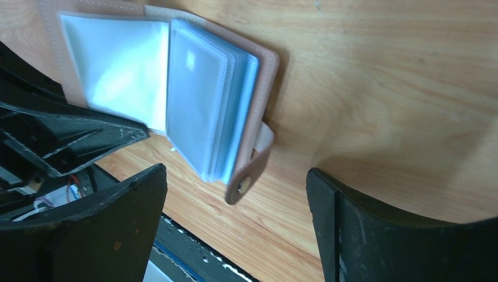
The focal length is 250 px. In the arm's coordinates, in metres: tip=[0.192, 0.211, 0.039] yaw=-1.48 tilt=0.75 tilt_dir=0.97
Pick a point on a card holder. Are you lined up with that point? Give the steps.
Card holder: pixel (232, 133)
Where the gripper would land, going straight down: (252, 159)
Offset right in the picture ≈ -0.012 m
Offset up in the picture ≈ 0.016 m
Picture right, in the arm's axes = (cos(yaw), sin(yaw)) = (cos(-1.48), sin(-1.48)) = (0.091, -0.996)
Picture up, in the arm's axes = (-sin(yaw), cos(yaw)) = (0.996, 0.091)
Move = offset right × picture right + offset up × picture up = -0.012 × (0.091, -0.996) + 0.016 × (0.996, 0.091) = (0.015, 0.013) m
Goal = tip + move = (0.192, 0.211) + (0.015, 0.013) = (0.207, 0.224) m
Distance to move = √(0.015² + 0.013²) = 0.01985 m
Lined up (within 0.02 m)? 0.01985 < 0.02, so yes
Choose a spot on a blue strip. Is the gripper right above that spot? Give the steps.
Blue strip: pixel (160, 246)
Where the gripper would land, going straight down: (252, 159)
Offset right in the picture ≈ -0.160 m
Offset up in the picture ≈ -0.191 m
Picture right, in the arm's axes = (cos(yaw), sin(yaw)) = (cos(-1.48), sin(-1.48)) = (0.091, -0.996)
Picture up, in the arm's axes = (-sin(yaw), cos(yaw)) = (0.996, 0.091)
Move = offset right × picture right + offset up × picture up = -0.160 × (0.091, -0.996) + (-0.191) × (0.996, 0.091) = (-0.205, 0.142) m
Goal = tip + move = (0.192, 0.211) + (-0.205, 0.142) = (-0.013, 0.353) m
Distance to move = √((-0.205)² + 0.142²) = 0.249 m
Lined up (within 0.02 m)? 0.249 ≥ 0.02, so no
